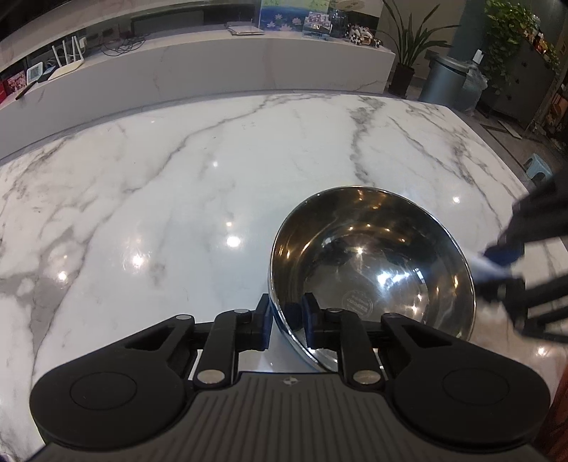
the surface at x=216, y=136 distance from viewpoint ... 12.1 inches
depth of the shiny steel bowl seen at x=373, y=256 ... 7.2 inches
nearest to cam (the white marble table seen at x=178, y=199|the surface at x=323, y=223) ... the surface at x=323, y=223
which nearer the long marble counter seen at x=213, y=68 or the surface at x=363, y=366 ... the surface at x=363, y=366
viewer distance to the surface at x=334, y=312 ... 4.0 inches
